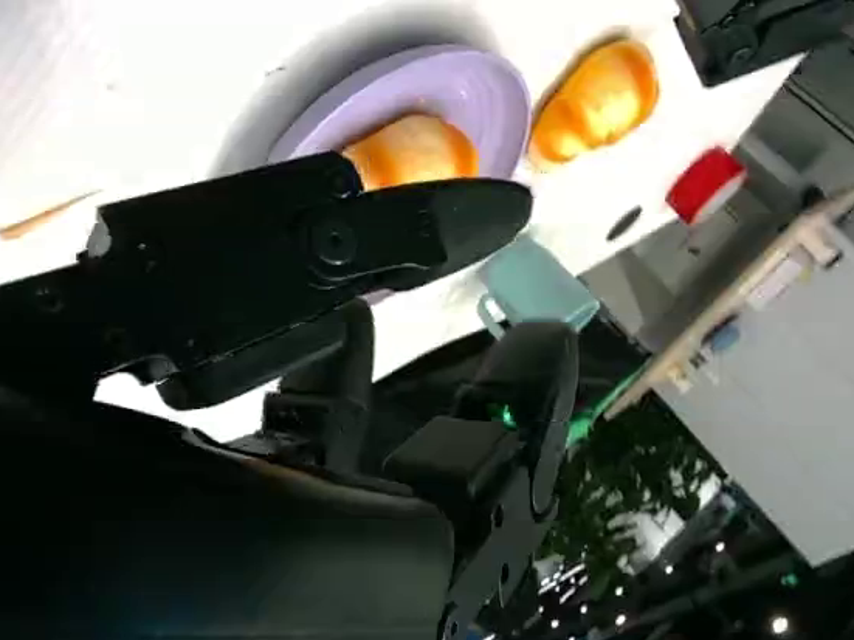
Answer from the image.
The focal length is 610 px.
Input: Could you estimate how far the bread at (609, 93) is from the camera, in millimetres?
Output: Looks like 394 millimetres.
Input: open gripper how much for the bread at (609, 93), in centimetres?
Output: My estimate is 5.6 centimetres.
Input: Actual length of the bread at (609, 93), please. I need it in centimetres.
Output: About 9.8 centimetres.
